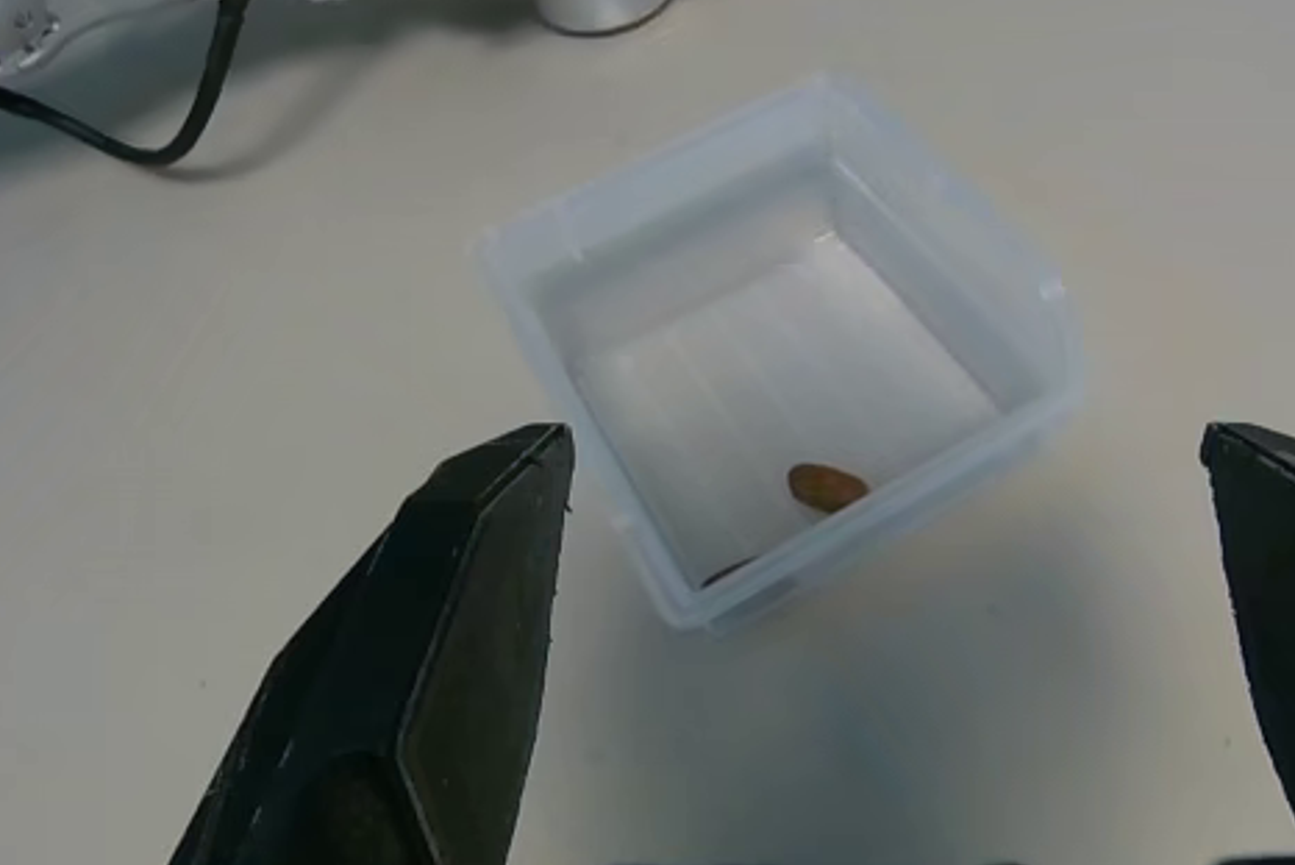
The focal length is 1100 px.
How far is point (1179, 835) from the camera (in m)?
0.196
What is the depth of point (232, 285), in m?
0.329
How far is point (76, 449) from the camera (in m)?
0.291
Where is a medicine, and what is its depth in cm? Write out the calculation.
Location: (823, 485)
Edge pixels: (788, 478), (856, 501)
Span in the image = √((856 - 788)² + (501 - 478)²) = 72 px
Actual span ≈ 1.7 cm
Distance from the camera = focal length · actual span / span in the image = 1100 · 1.7 / 72 = 26.0 cm
